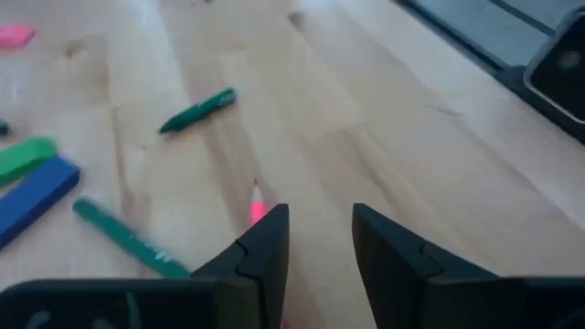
Operator: Suppose the robot is aiming for the green crayon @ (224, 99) but is positioned above the blue eraser @ (51, 181) by mistake. To fix this, should it move right or left?
Robot: right
Operator: When the wrist drifts left in the image from above the blue eraser @ (51, 181), is it going away from or toward the green crayon?
Robot: away from
